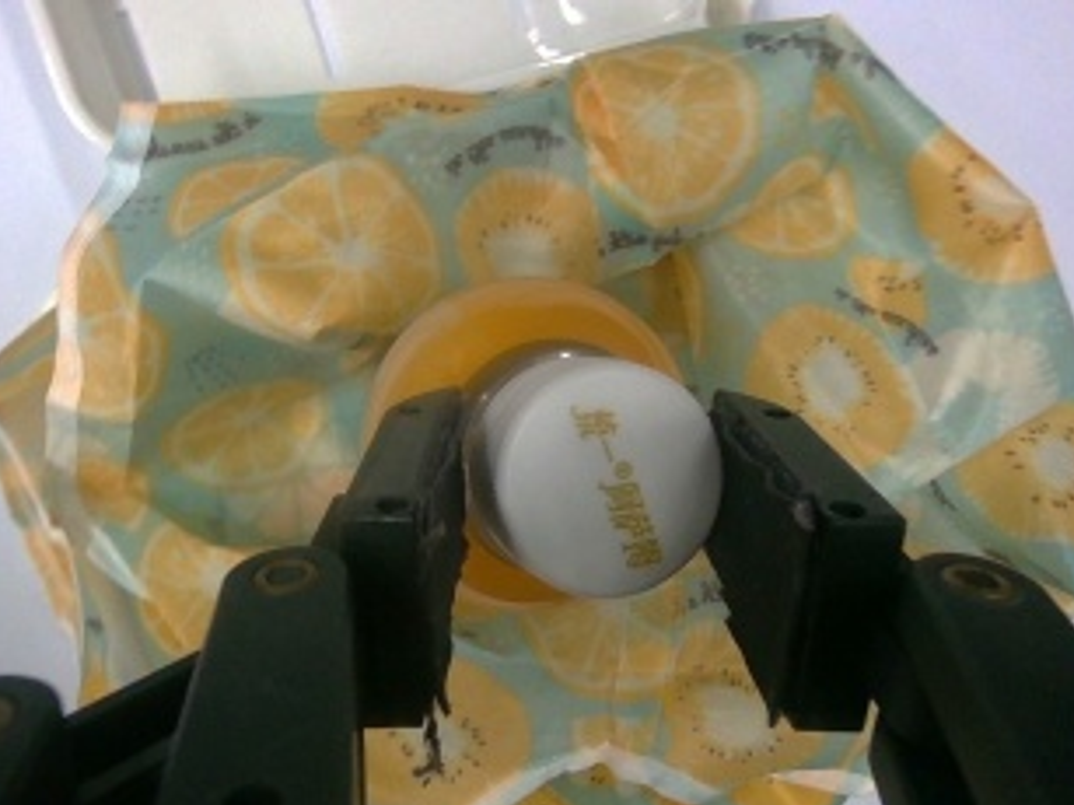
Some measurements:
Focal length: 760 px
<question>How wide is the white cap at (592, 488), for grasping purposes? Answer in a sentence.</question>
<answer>For the white cap at (592, 488), the width is 1.2 in.</answer>
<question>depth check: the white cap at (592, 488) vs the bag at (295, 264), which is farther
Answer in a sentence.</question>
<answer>Out of the white cap at (592, 488) and the bag at (295, 264), the one further from the camera is the bag.</answer>
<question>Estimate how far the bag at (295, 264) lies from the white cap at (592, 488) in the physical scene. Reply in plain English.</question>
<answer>Straight-line distance, the white cap at (592, 488) to the bag at (295, 264): 3.8 in.</answer>
